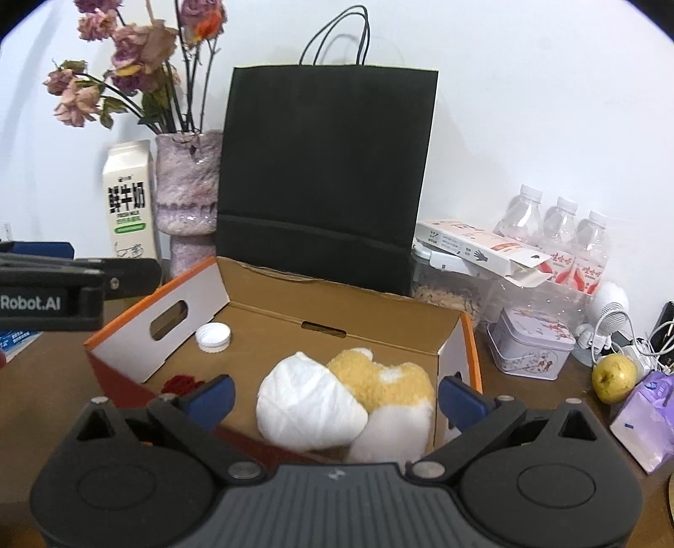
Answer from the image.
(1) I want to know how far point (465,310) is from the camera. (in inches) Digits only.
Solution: 14.2
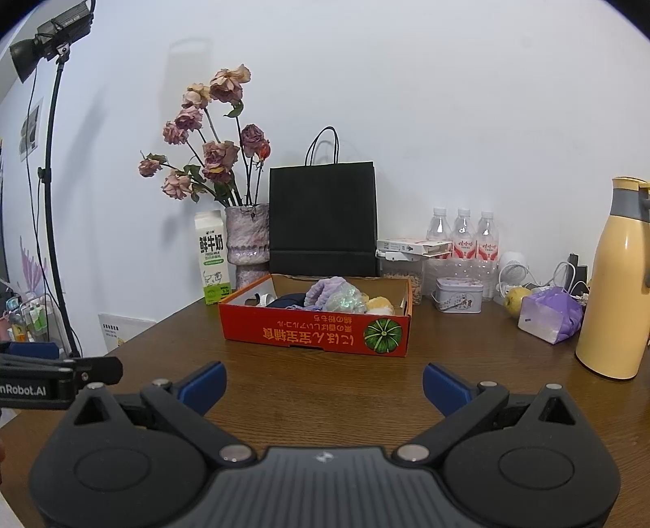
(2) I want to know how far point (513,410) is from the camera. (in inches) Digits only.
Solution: 2.9
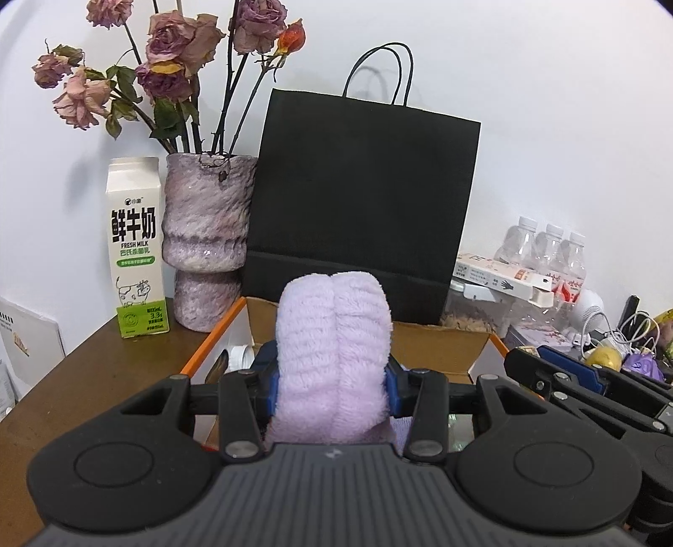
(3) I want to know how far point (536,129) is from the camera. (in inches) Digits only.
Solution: 15.8
